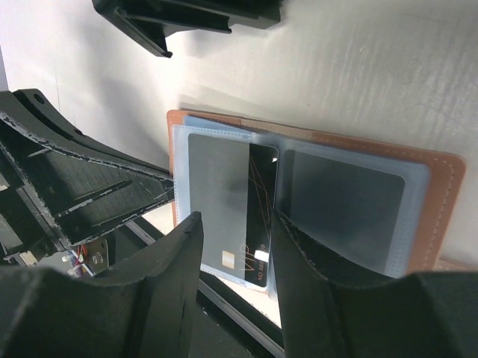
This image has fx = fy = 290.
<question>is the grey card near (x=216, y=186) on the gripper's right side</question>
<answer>nope</answer>
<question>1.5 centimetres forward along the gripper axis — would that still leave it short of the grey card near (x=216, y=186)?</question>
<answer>yep</answer>
